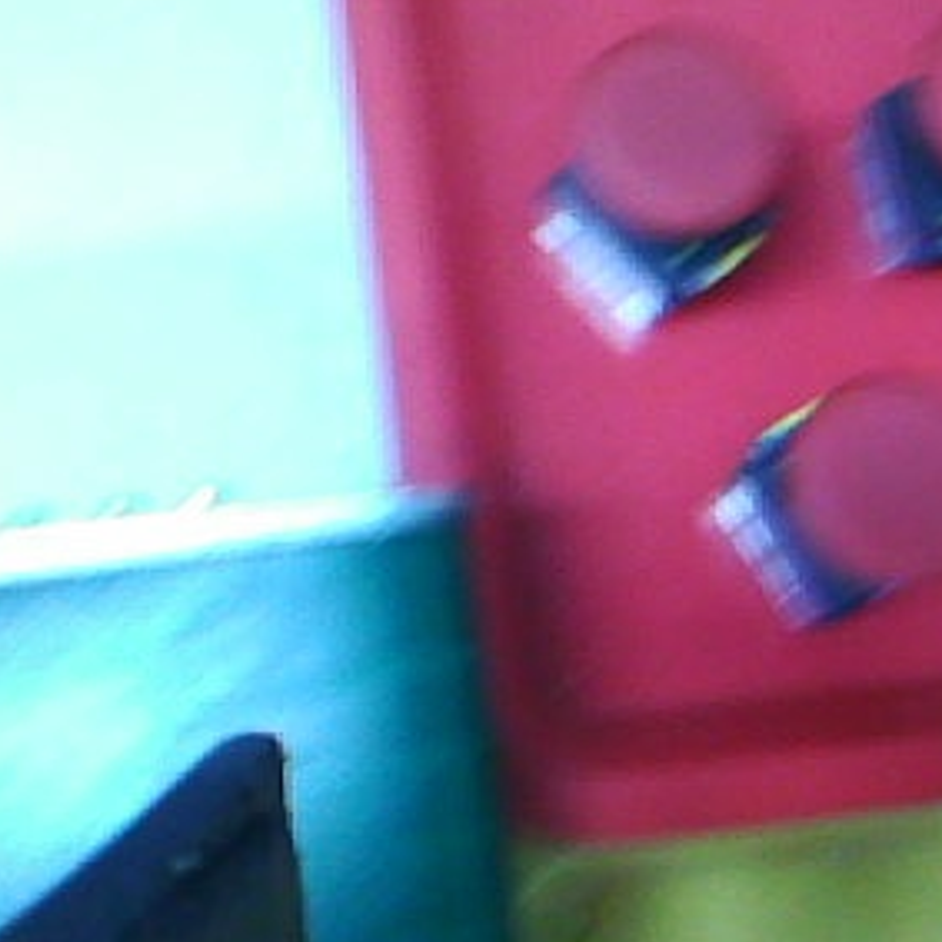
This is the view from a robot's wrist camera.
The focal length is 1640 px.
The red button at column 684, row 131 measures 1.5 inches across.
